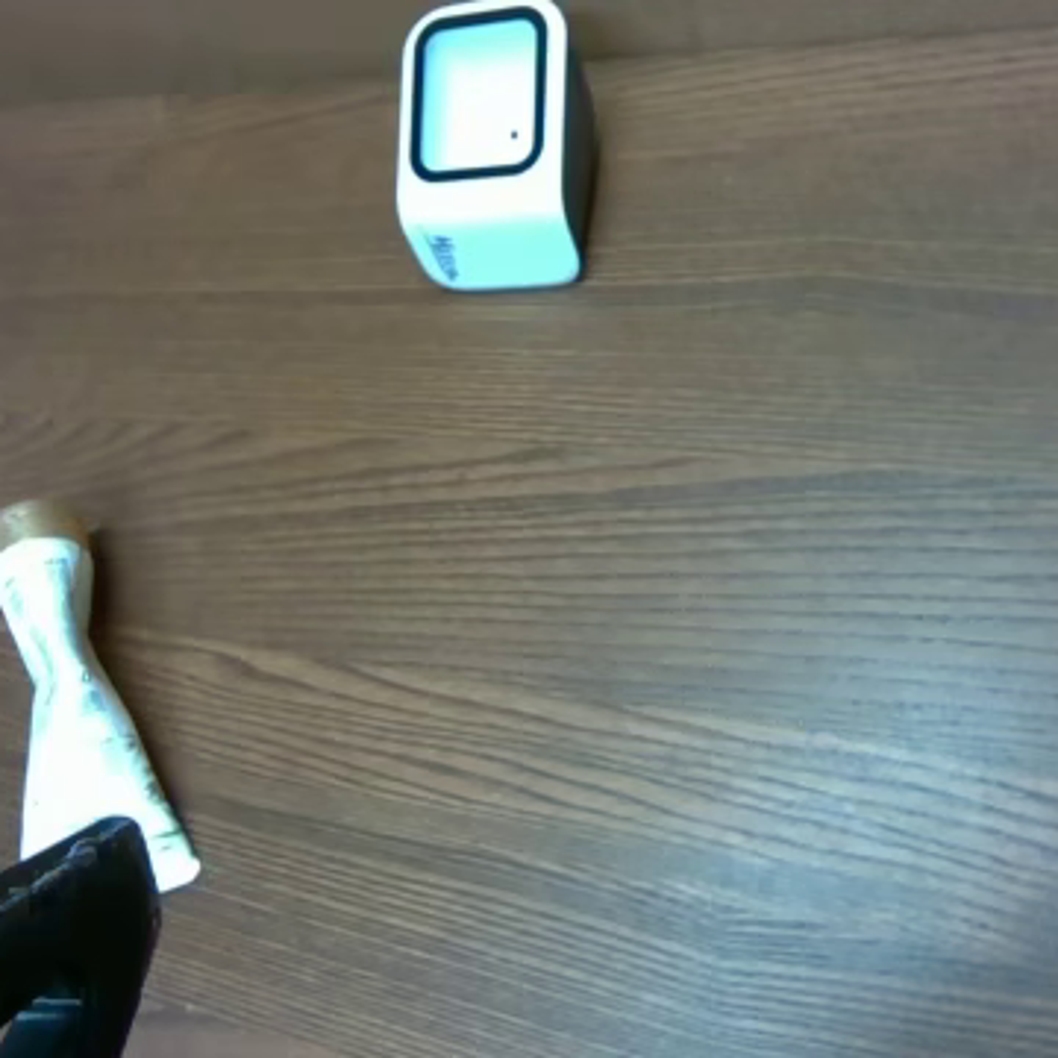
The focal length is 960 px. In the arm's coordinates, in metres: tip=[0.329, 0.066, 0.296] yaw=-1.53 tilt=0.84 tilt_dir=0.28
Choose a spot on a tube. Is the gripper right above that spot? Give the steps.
Tube: at (92, 780)
Going straight down, the gripper lands at: (805, 896)
Error right in the image ≈ -0.317 m
Error up in the image ≈ 0.047 m
Image right, in the arm's axes = (cos(yaw), sin(yaw)) = (cos(-1.53), sin(-1.53)) = (0.041, -0.999)
Image up, in the arm's axes = (-sin(yaw), cos(yaw)) = (0.999, 0.041)
Move = error right * image right + error up * image up = -0.317 * (0.041, -0.999) + 0.047 * (0.999, 0.041) = (0.034, 0.319) m
New position = tip + move = (0.329, 0.066) + (0.034, 0.319) = (0.363, 0.385) m
Length of the move = sqrt(0.034^2 + 0.319^2) = 0.321 m
Lined up (within 0.02 m)? 0.321 >= 0.02, so no
